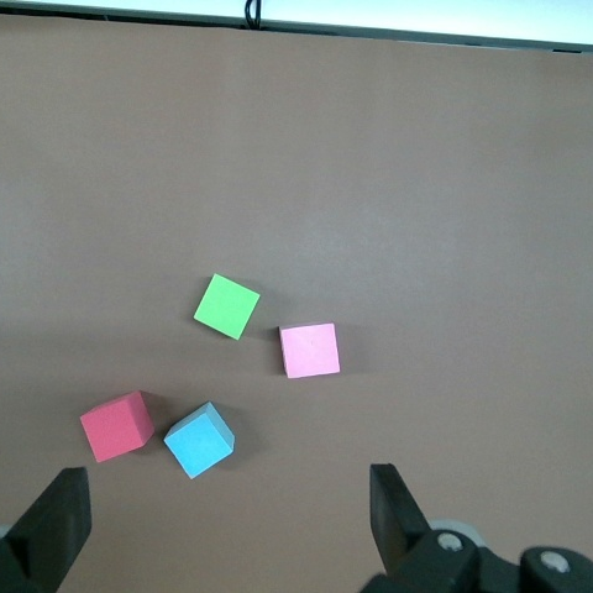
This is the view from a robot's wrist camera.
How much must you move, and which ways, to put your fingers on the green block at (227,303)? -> left 3 centimeters, up 1 centimeter, forward 40 centimeters
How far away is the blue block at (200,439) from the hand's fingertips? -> 42 centimeters
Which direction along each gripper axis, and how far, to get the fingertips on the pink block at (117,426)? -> left 16 centimeters, down 14 centimeters, forward 39 centimeters
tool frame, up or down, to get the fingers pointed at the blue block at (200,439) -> down
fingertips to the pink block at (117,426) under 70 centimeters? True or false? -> true
